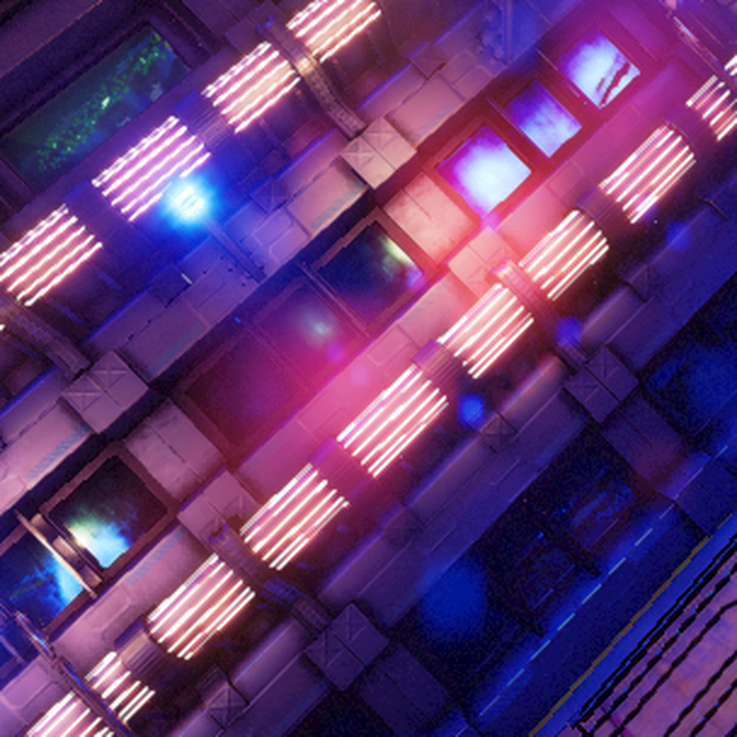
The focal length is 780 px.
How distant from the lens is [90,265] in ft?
35.5

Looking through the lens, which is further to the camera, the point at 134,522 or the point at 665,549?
the point at 134,522

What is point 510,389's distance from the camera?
11170mm

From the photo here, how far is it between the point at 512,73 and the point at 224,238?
534cm

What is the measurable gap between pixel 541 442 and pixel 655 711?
3.74m

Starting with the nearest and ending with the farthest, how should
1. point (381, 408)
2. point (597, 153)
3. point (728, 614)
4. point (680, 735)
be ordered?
1. point (680, 735)
2. point (728, 614)
3. point (381, 408)
4. point (597, 153)

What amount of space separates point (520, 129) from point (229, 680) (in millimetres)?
8768

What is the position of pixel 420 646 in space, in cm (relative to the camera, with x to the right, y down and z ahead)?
(84, 391, 1147)

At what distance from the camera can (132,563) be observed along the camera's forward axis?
11.4m

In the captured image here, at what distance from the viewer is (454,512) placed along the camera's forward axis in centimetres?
1103

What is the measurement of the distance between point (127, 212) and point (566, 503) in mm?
7479

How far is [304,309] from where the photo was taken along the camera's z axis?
473 inches

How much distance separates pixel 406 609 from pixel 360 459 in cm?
232

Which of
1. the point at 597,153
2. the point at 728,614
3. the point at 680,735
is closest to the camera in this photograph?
the point at 680,735

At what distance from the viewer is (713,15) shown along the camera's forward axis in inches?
434

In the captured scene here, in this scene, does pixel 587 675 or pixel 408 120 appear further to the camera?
pixel 408 120

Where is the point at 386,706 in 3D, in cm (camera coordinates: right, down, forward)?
(36, 465, 1132)

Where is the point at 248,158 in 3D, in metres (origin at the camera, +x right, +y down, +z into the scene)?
(-1.64, -3.04, 11.24)

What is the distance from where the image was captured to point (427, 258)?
38.7 ft

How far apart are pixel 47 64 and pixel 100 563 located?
287 inches

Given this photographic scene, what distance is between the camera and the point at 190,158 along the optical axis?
1072 cm

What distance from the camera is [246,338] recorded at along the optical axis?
11924mm

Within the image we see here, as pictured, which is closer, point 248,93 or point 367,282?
point 248,93
